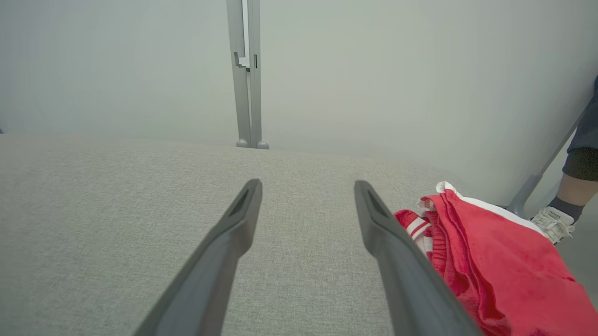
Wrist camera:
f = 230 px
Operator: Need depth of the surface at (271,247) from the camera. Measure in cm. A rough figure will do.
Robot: 26
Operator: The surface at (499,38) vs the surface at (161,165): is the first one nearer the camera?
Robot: no
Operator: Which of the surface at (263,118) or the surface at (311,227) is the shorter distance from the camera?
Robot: surface at (311,227)
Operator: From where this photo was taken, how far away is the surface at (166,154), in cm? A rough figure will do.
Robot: 41
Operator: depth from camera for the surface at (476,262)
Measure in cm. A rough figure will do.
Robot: 18
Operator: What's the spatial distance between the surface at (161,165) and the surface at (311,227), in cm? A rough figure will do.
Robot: 27
